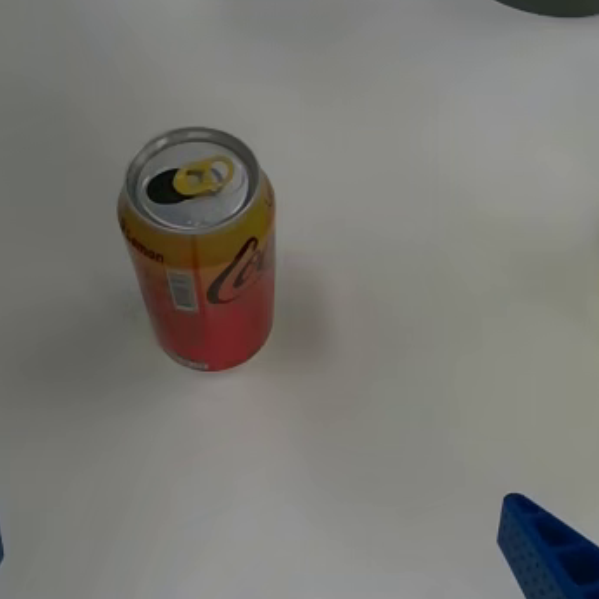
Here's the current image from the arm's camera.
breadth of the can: 2.5 in.
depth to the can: 10.6 in.
